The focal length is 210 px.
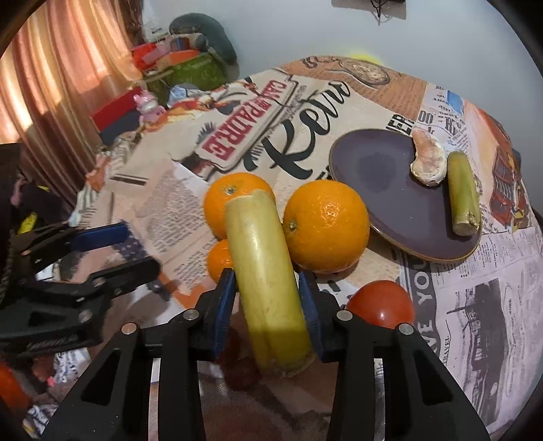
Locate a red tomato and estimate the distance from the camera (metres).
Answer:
(380, 305), 0.098 metres

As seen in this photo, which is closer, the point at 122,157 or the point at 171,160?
the point at 171,160

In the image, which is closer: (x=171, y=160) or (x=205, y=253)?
(x=205, y=253)

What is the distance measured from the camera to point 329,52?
34.80 inches

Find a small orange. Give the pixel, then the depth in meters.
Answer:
(218, 259), 0.147 meters

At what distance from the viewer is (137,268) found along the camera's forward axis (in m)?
0.115

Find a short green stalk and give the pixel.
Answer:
(461, 193)

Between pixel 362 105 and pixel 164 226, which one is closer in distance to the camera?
pixel 164 226

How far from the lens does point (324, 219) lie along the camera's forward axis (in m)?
0.122

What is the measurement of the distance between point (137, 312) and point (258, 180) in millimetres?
146

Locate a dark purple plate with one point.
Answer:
(380, 177)

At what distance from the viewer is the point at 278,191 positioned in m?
0.206

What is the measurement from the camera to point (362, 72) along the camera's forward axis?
1.170ft

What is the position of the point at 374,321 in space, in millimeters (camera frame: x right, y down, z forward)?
(60, 53, 95)

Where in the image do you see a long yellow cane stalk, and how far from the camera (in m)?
[265, 272], 0.105 m

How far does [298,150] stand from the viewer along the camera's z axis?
0.235m

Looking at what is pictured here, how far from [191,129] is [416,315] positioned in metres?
0.346

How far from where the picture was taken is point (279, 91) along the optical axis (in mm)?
348

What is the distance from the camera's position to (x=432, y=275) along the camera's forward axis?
0.433 ft

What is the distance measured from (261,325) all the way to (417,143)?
0.280 metres

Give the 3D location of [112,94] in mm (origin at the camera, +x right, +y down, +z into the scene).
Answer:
(-1125, -961, 1013)

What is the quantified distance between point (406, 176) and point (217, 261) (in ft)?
0.713
